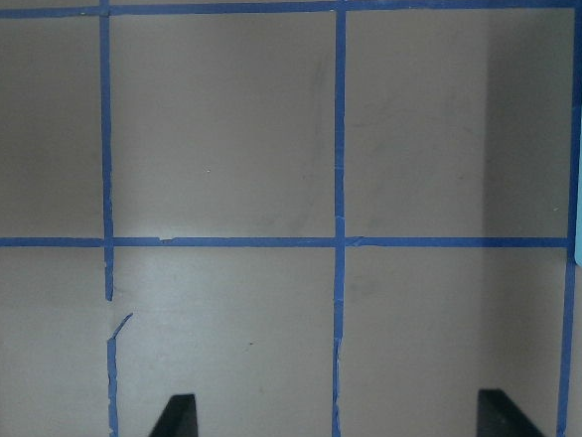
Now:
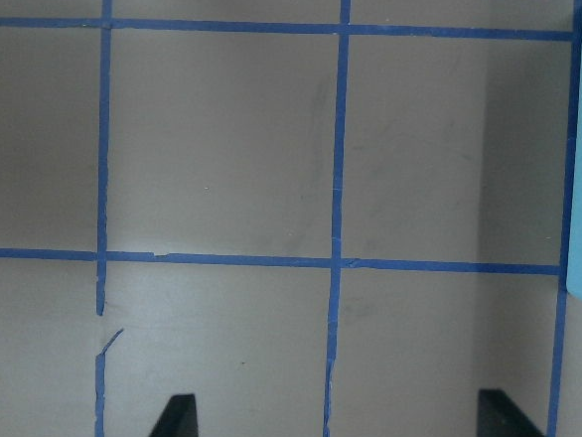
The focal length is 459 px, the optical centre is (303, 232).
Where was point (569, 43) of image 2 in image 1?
[571, 9]
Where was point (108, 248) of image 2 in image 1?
[115, 234]
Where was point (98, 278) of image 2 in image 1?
[106, 264]
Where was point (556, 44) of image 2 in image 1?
[558, 11]
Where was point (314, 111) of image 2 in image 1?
[313, 90]
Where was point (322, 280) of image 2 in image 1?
[326, 259]
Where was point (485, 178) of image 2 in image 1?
[488, 151]
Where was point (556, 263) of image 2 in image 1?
[564, 235]
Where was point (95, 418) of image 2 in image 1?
[109, 401]
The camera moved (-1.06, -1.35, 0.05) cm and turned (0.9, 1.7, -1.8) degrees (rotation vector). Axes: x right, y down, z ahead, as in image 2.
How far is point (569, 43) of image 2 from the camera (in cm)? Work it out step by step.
Same point in image 1: (571, 9)
Lens distortion: small
With the camera's turn undone = (571, 9) rotated by (-0.9, -1.7, 1.8) degrees = (558, 30)
Disparity in y = 30 − 43 = -13 px
Pixels from centre = 30 − 232 = -202 px
Depth = (focal length × move down − pixels from centre × move ahead) / disparity = (459 × (-1.35) − (-202) × 0.05) / (-13) = (-619.65 − (-10.1)) / (-13) = -609.55 / (-13) = 46.9 cm
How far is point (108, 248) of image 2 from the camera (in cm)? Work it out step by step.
Same point in image 1: (115, 234)
Lens distortion: small
With the camera's turn undone = (115, 234) rotated by (-0.9, -1.7, 1.8) degrees = (99, 235)
Disparity in y = 235 − 248 = -13 px
Pixels from centre = 235 − 232 = 3 px
Depth = (focal length × move down − pixels from centre × move ahead) / disparity = (459 × (-1.35) − 3 × 0.05) / (-13) = (-619.65 − 0.15) / (-13) = -619.8 / (-13) = 47.7 cm
